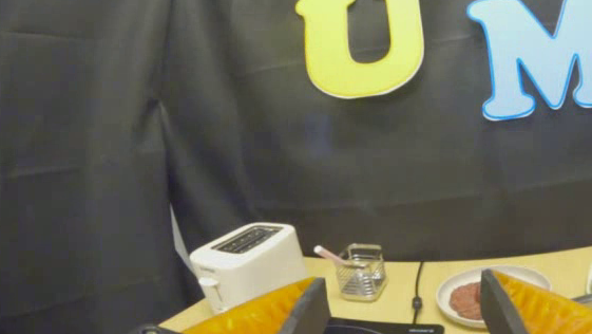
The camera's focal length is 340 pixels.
The picture puts pixel (x=320, y=110) at a depth of 83.4 centimeters.
Pixel (x=461, y=70) is at a depth of 66.4 centimeters.
From where the picture was taken, pixel (x=546, y=108) is about 58.4 centimeters away.
The camera sees pixel (x=262, y=261) at a depth of 60.8 centimeters.
Measured from the camera, pixel (x=479, y=221) is 70.0 centimeters away.
Depth-wise, pixel (x=316, y=233) exceeds pixel (x=424, y=141) by 17.3 centimeters.
